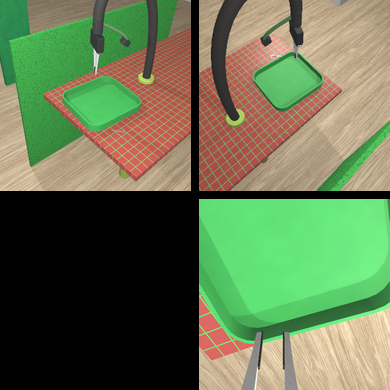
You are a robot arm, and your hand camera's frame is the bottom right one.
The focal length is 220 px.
Input: Not the pixel distance, the real one: how far is the spot at pixel [365, 203] from the spot at pixel [270, 346]?
1: 87.0 in
2: 24.9 in
3: 37.8 in
4: 57.3 in
Output: 4
Input: Not the pixel distance, the real one: how far is the tray at [289, 259] from the spot at pixel [305, 323]?
1: 2.9 in
2: 4.2 in
Output: 2
Input: Not the pixel distance, the real one: how far is the spot at pixel [308, 296] from the spot at pixel [218, 296]?
1: 27.4 in
2: 59.9 in
3: 5.7 in
4: 12.5 in
Output: 3
Input: Not the pixel distance, the real one: how far is the spot at pixel [254, 223] from the spot at pixel [241, 265]?
1: 5.4 in
2: 2.6 in
Output: 2
